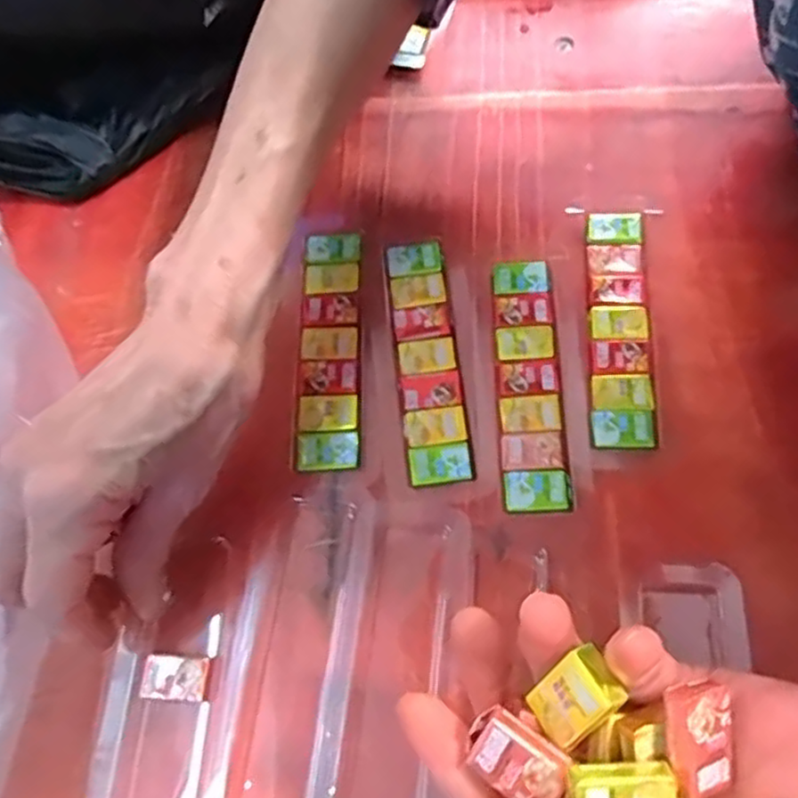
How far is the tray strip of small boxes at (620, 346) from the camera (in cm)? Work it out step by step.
Edge pixels: (619, 212), (623, 450)
Physical size ≈ 10.8 cm
Apparent size = √((623 - 619)² + (450 - 212)²) = 238 px
Focal length ≈ 700 px
Distance from the camera = focal length · physical size / apparent size = 700 · 10.8 / 238 = 31.8 cm
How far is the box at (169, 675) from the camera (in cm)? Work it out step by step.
Edge pixels: (141, 678), (208, 678)
Physical size ≈ 2.5 cm
Apparent size = 208 - 141 = 67 px
Distance from the camera = focal length · physical size / apparent size = 700 · 2.5 / 67 = 26.1 cm
